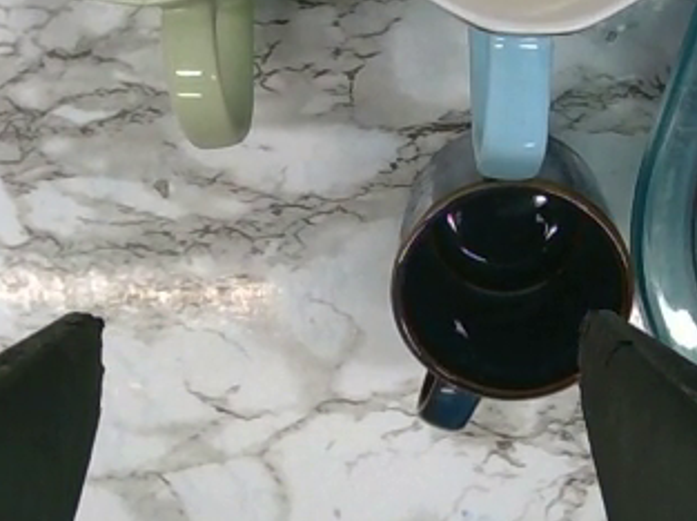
Q: i need the depth for the spot at pixel (290, 339)
Tell me briefly.
A: 32.7 cm.
Q: How far into the scene is the spot at pixel (217, 486), counting from the camera? Tell me briefly.
A: Somewhere near 34.6 cm.
Q: Which of these is closer to the viewer: the spot at pixel (649, 295) or the spot at pixel (330, 63)? Tell me briefly.
A: That would be the spot at pixel (649, 295).
